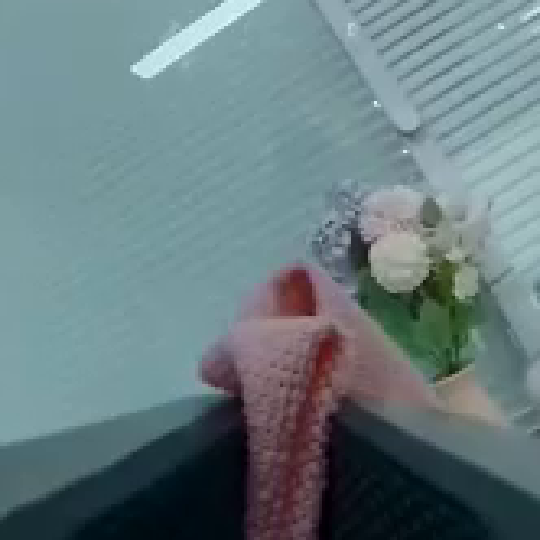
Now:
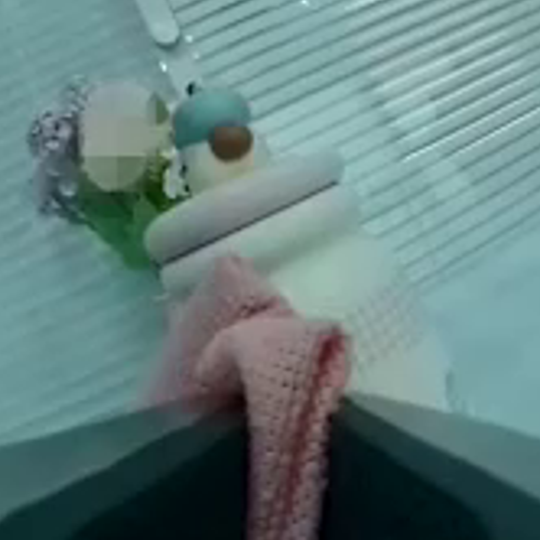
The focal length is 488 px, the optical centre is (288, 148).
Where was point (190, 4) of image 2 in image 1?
[389, 47]
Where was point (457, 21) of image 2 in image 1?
out of view
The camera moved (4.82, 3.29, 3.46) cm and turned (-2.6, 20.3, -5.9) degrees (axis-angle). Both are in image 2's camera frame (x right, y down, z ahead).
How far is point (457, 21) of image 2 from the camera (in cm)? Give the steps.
In image 1: out of view, so can't triangulate
Depth by eye ≈ 58.7 cm
